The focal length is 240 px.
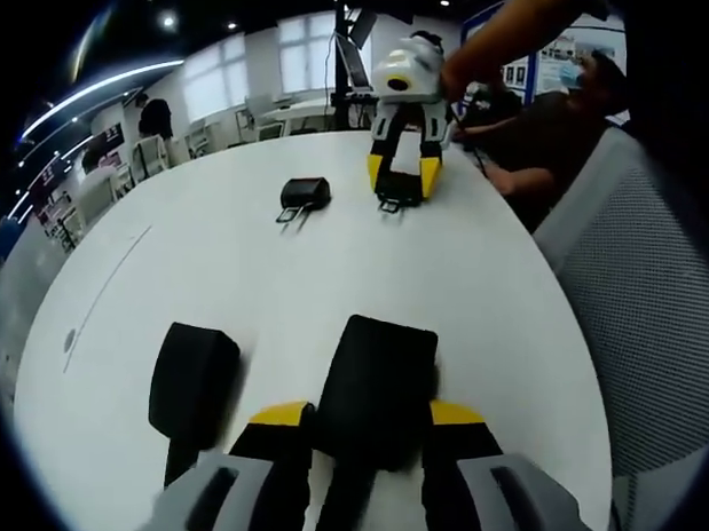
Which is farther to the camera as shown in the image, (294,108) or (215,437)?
(294,108)

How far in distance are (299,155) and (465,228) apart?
360 millimetres

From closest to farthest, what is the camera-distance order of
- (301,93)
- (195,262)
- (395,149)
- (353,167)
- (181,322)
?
(181,322) → (195,262) → (395,149) → (353,167) → (301,93)

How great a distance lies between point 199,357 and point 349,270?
0.13m

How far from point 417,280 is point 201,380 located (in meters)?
0.16

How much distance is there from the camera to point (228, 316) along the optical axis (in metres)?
0.17

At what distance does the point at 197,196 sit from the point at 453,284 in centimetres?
42.4

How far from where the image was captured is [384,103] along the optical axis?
268 millimetres

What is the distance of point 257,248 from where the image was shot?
222mm

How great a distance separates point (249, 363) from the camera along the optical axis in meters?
0.14

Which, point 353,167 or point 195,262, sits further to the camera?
point 353,167

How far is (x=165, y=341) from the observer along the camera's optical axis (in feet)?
0.38

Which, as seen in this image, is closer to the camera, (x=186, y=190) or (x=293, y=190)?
(x=293, y=190)

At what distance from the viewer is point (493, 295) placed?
165mm

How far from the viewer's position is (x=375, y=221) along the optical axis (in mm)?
243

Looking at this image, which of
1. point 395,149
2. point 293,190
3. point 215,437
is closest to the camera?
point 215,437

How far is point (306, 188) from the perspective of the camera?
25.7 centimetres

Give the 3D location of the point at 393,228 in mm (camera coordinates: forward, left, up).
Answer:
(233, -38, 37)

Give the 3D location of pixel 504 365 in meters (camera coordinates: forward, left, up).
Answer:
(0.123, -0.095, -0.062)

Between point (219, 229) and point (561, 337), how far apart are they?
36.0cm

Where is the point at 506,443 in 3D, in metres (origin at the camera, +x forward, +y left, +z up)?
(0.087, -0.084, -0.097)

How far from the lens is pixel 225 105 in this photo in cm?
296.3

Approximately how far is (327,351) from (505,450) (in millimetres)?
124
